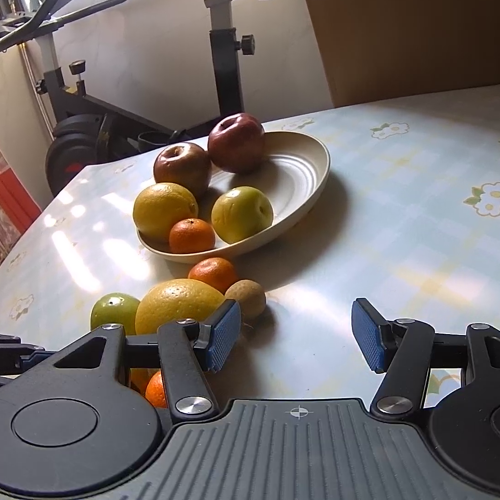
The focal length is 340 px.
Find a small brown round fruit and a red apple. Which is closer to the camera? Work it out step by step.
Small brown round fruit: at (248, 292), depth ≈ 21.0 cm
Red apple: at (236, 146), depth ≈ 33.4 cm
Comparison: 21.0 < 33.4
Answer: small brown round fruit
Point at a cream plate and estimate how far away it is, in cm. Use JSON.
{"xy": [291, 175], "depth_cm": 33.7}
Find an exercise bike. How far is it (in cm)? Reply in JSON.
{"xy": [93, 131], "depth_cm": 89.0}
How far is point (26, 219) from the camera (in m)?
0.746
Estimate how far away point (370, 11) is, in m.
0.403
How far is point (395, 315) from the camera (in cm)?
19.4
